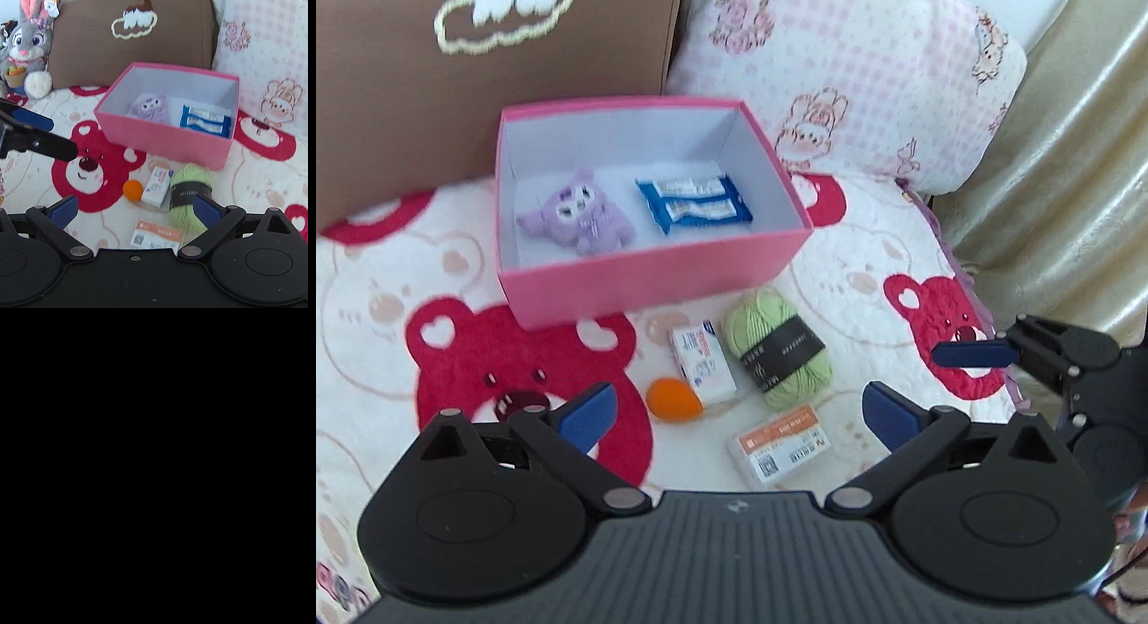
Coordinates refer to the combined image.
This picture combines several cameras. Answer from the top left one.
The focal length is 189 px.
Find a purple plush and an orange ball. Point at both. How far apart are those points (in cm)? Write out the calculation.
Purple plush: at (150, 107), depth ≈ 46.4 cm
Orange ball: at (133, 190), depth ≈ 35.9 cm
Gap in the image plane ≈ 19.0 cm
Depth gap = 46.4 - 35.9 = 10.5 cm
Distance = √(gap in the image plane² + depth gap²) = √(19.0² + 10.5²) = 21.7 cm
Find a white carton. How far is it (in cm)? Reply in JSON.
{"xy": [157, 185], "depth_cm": 36.7}
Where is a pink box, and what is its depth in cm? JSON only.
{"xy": [162, 141], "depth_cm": 36.7}
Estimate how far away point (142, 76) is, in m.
0.506
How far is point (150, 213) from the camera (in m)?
0.351
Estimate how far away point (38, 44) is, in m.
0.587
